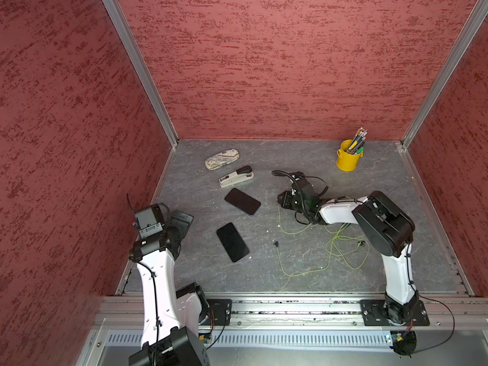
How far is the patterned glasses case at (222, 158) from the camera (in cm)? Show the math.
Actual span ≈ 16.9 cm
Edge pixels: (205, 167), (238, 150)
Span in the image = √((238 − 205)² + (167 − 150)²) = 37 px
Focal length ≈ 240 px
Distance = focal length × actual span / span in the image = 240 × 16.9 / 37 = 109.6 cm
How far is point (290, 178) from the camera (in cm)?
76.2
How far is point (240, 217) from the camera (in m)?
0.971
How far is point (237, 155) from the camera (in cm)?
114.5
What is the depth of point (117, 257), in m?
0.846
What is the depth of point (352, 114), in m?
1.136
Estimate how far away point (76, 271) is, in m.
0.670
